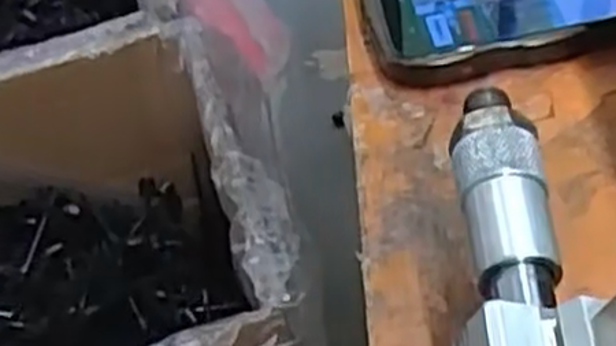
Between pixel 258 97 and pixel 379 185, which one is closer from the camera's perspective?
pixel 379 185

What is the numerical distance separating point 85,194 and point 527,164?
26.97 inches

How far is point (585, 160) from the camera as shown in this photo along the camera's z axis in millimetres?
333

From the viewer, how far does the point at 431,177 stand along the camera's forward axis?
1.109ft

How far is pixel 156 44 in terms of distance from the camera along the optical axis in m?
0.804

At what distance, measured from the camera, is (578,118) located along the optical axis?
343mm

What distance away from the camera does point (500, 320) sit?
19.4 cm

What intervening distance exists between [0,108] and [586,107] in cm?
59.2

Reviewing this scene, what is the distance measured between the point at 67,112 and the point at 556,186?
22.95 inches

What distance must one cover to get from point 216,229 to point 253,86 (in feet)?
0.556

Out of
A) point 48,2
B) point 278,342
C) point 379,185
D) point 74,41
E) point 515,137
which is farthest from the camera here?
point 48,2

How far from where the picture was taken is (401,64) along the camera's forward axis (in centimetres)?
36.3

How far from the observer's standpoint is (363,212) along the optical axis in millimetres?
337

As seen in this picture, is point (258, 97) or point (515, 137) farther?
point (258, 97)

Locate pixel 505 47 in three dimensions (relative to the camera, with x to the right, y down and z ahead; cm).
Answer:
(7.4, -4.7, 35.7)

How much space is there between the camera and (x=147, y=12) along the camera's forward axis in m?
0.825

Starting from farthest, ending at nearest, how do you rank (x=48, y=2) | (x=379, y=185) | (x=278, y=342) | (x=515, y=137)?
(x=48, y=2)
(x=278, y=342)
(x=379, y=185)
(x=515, y=137)

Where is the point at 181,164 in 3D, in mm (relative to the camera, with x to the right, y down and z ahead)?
(-113, -8, 888)

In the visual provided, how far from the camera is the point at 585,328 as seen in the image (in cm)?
18.9

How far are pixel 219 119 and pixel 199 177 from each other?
0.186 m

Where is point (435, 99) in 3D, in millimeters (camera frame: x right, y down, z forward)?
(48, -28, 360)

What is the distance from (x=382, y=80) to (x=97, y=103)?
507 millimetres
